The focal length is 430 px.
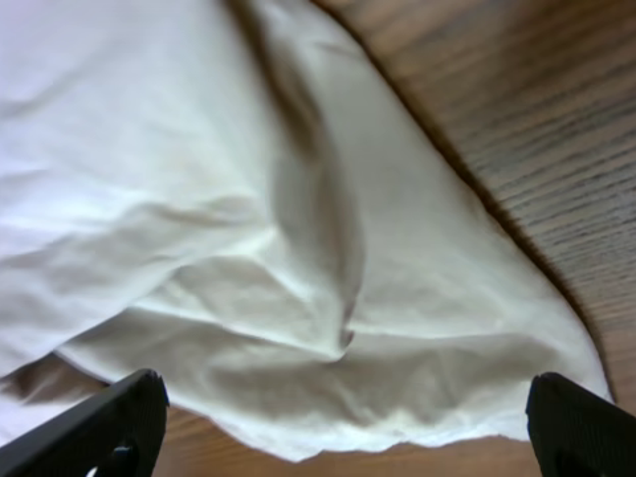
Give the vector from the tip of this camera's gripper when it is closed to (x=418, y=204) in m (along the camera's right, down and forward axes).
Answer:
(0.031, -0.047, 0.060)

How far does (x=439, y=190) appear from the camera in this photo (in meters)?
0.149

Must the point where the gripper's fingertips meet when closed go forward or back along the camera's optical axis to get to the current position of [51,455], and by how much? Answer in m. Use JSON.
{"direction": "back", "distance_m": 0.032}

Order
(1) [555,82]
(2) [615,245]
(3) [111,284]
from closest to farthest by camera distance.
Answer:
1. (1) [555,82]
2. (2) [615,245]
3. (3) [111,284]

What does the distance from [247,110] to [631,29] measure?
4.60 inches

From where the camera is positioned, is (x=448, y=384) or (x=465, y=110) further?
(x=448, y=384)

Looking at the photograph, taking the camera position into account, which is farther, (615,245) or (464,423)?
(464,423)

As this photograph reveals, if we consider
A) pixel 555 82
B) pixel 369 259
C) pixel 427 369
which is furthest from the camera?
pixel 427 369

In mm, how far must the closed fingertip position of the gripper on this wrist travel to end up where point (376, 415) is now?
129

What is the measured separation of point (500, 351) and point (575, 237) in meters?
0.062

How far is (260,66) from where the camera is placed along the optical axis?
0.478 ft

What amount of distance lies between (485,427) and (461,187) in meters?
0.120

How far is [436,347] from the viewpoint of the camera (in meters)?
0.195

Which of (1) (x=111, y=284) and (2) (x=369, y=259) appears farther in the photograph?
(1) (x=111, y=284)

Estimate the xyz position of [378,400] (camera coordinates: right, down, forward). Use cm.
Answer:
(3.0, 7.9, 20.9)

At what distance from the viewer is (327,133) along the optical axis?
152mm

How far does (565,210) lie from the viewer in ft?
0.462

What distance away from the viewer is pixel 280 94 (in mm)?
150

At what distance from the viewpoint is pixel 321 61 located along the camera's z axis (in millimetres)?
139

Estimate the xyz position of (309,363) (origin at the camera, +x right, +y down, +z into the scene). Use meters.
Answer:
(-0.004, 0.063, 0.218)

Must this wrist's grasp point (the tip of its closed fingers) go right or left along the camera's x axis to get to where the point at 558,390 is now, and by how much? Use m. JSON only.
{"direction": "right", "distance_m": 0.040}

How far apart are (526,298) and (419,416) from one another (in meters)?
0.080

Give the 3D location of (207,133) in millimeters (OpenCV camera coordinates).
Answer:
(-41, -39, 164)

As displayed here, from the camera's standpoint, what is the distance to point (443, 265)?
165 millimetres

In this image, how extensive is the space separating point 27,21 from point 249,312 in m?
0.142

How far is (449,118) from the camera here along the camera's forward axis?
13.7 centimetres

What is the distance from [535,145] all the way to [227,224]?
122 mm
